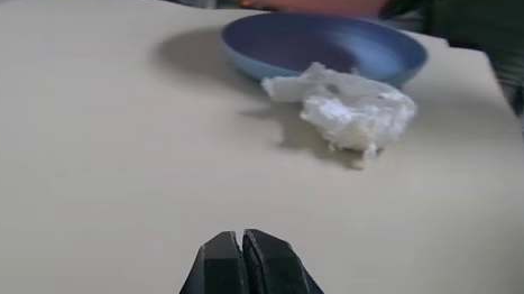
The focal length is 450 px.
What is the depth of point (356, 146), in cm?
29.4
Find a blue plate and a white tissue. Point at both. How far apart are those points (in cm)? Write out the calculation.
Blue plate: pixel (382, 55), depth ≈ 41.8 cm
White tissue: pixel (359, 113), depth ≈ 29.2 cm
Difference in the image plane ≈ 10.7 cm
Depth difference = 41.8 − 29.2 = 12.6 cm
Distance = √(difference in the image plane² + depth difference²) = √(10.7² + 12.6²) = 16.5 cm
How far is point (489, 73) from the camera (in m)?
0.414
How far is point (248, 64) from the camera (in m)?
0.361
